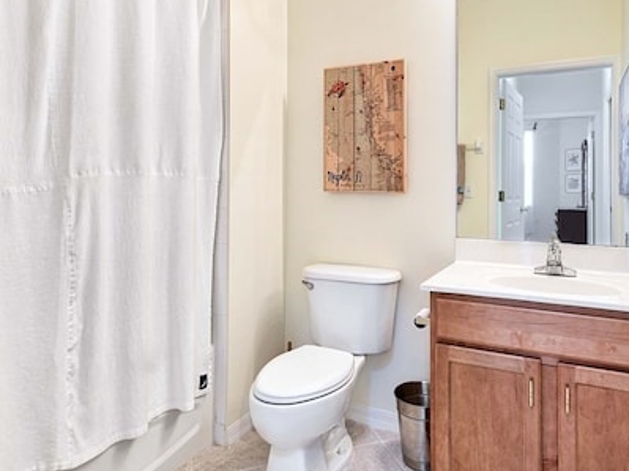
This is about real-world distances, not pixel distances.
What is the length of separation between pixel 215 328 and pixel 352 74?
4.46 ft

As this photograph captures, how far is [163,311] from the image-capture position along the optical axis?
1791 millimetres

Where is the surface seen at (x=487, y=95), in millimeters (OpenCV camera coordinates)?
(771, -622, 1856)

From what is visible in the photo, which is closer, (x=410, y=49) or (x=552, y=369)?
(x=552, y=369)

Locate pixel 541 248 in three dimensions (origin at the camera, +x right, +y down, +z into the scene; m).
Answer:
(0.96, 0.05, 1.80)

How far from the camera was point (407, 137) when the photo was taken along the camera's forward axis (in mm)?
2050

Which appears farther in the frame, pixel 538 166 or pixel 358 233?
pixel 358 233

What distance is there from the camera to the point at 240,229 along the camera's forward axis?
214cm

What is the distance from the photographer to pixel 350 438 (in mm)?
2125

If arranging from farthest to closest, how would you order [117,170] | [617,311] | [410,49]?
[410,49]
[117,170]
[617,311]

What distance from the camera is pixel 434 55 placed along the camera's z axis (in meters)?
1.95

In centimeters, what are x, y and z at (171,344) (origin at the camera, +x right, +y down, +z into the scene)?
(-54, 41, 183)

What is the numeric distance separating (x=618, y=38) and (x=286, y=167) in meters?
1.64

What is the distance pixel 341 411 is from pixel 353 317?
0.41 meters

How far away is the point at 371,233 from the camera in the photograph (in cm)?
219

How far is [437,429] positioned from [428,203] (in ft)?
3.10

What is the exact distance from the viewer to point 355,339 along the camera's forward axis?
205cm

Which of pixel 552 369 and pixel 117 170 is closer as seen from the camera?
pixel 552 369

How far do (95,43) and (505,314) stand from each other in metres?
1.59

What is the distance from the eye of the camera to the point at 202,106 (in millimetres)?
1957

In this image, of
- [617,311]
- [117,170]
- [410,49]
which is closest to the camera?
[617,311]

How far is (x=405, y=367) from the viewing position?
2154mm

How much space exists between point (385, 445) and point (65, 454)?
1249mm
